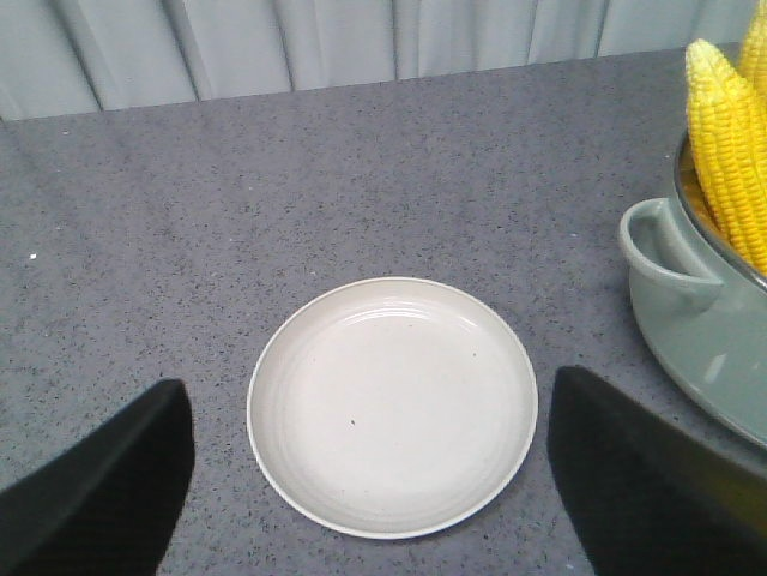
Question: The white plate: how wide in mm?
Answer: 189 mm.

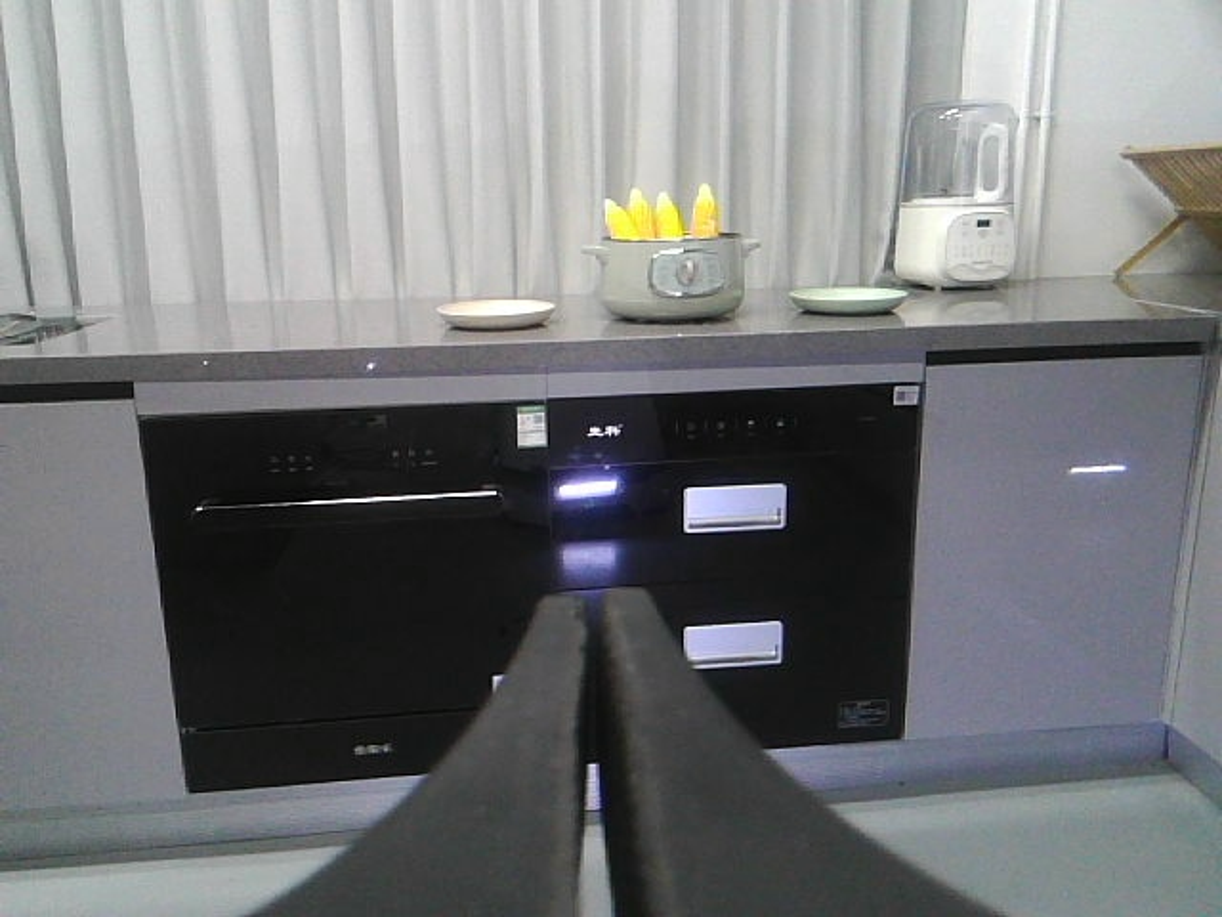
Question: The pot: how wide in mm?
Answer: 124 mm.

